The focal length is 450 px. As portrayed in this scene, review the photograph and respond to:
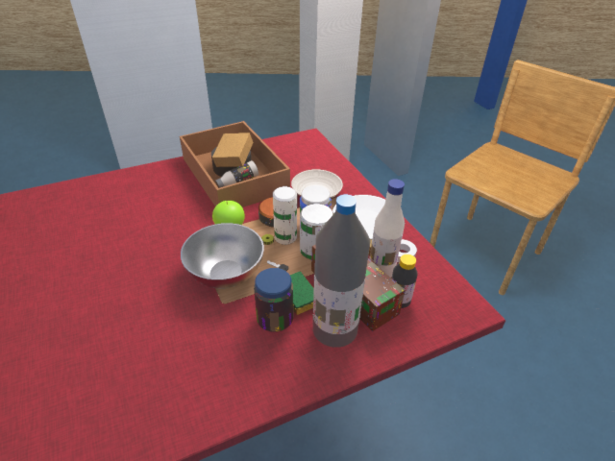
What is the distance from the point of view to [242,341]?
85.7cm

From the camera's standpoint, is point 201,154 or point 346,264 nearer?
point 346,264

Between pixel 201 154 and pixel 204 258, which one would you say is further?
pixel 201 154

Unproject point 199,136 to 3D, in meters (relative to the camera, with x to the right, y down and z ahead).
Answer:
(-0.316, -0.274, 1.322)

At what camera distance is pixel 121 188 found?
4.020 ft

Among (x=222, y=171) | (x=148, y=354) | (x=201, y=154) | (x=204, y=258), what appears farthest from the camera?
(x=201, y=154)

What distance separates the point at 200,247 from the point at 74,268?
0.917ft

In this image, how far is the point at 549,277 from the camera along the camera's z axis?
7.004 ft

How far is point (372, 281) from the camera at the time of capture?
34.51 inches

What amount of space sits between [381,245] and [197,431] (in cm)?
48.2

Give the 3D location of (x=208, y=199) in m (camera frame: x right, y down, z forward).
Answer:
(-0.262, -0.082, 1.195)

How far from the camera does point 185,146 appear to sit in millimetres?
1258

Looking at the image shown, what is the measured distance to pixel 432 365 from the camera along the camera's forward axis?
1.76 m

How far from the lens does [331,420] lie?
62.55 inches

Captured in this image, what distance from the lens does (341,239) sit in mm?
693

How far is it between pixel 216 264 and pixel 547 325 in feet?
5.11

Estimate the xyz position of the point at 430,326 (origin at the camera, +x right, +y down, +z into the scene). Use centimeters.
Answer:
(24.3, 18.8, 89.1)

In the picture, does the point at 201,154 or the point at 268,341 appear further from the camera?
the point at 201,154

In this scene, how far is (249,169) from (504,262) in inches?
60.35

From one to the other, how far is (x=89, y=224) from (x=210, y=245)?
0.34 metres

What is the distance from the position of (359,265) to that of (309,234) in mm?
268

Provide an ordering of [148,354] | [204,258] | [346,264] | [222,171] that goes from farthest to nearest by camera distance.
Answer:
1. [222,171]
2. [204,258]
3. [148,354]
4. [346,264]

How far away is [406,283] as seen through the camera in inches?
34.52
